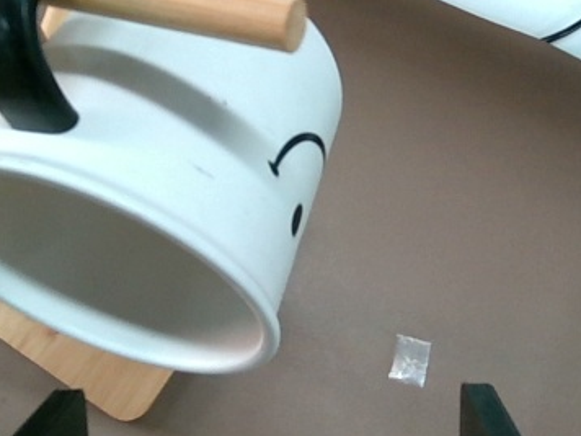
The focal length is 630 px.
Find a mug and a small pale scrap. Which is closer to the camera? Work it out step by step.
Mug: at (128, 195), depth ≈ 12.6 cm
Small pale scrap: at (412, 351), depth ≈ 41.9 cm
Compare the depths: 12.6 < 41.9
Answer: mug
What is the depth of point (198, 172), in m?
0.136
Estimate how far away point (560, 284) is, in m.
0.452
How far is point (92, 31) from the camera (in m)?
0.146
